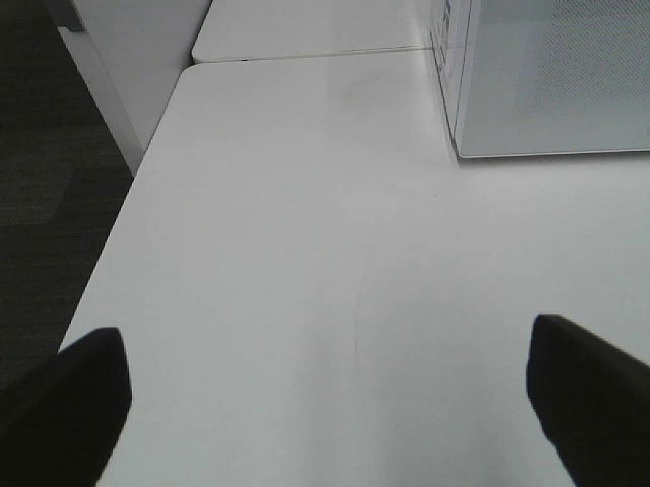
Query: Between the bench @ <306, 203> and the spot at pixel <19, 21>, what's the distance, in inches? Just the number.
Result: 110.6
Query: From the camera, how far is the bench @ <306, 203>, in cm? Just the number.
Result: 51.5
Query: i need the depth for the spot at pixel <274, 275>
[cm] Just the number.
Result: 45.5
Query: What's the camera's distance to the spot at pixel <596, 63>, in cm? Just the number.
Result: 43.8
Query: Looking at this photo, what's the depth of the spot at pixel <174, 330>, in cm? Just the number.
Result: 42.6
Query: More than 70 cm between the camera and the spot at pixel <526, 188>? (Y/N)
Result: N
